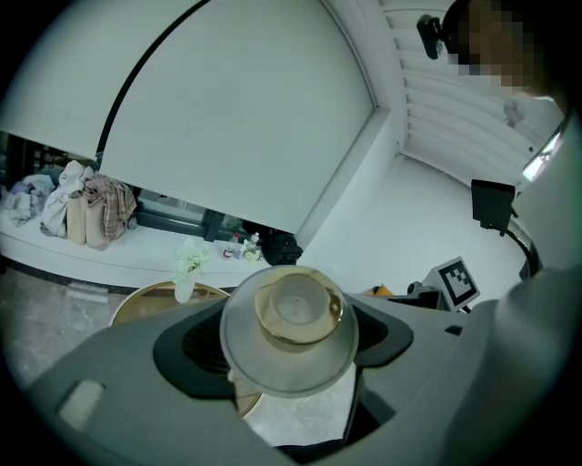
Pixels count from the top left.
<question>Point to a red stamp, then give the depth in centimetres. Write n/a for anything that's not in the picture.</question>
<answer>n/a</answer>
